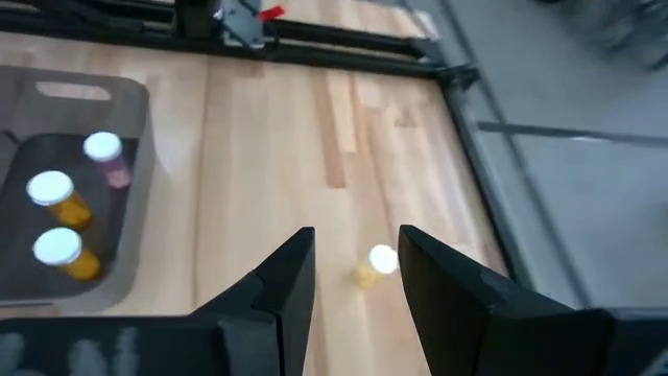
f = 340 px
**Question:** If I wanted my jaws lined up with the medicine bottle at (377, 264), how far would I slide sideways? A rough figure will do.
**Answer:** Maybe 1 inch to the right.

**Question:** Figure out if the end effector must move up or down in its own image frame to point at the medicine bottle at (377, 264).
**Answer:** It has to go down to point at the medicine bottle at (377, 264).

